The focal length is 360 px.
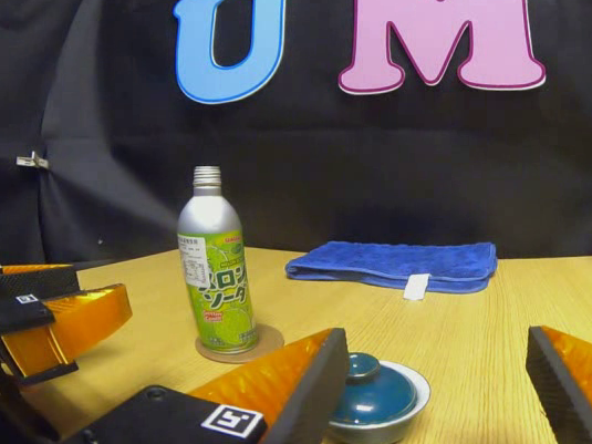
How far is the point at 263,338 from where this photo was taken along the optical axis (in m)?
0.39

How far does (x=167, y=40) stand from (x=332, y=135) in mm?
517

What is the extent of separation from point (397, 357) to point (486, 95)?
50.2 centimetres

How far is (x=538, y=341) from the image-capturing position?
107 mm

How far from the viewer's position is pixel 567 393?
0.07m

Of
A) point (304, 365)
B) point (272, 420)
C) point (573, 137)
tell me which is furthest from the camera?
point (573, 137)

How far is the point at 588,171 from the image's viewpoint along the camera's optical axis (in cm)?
47.5

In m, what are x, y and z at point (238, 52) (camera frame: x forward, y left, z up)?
(0.672, 0.152, 0.385)

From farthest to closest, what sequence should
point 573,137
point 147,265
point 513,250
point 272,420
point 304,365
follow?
point 147,265, point 513,250, point 573,137, point 304,365, point 272,420

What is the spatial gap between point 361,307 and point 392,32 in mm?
529

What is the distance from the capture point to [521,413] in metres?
0.19

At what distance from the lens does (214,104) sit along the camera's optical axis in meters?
0.74

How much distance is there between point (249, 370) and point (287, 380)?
0.051 feet

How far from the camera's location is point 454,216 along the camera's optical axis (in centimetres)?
62.6

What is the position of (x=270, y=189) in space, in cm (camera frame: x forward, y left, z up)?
(77.2, 5.7, 7.6)

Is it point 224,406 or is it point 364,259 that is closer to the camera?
point 224,406

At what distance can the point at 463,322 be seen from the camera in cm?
38.1

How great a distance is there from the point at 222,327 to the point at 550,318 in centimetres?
36.7

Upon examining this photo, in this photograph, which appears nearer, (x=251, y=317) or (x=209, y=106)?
(x=251, y=317)

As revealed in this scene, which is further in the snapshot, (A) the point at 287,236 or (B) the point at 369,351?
(A) the point at 287,236

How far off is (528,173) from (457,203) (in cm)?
15.1

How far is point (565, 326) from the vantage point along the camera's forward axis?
299 millimetres

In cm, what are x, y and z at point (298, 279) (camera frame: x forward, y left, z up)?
(63.7, 0.0, -11.6)
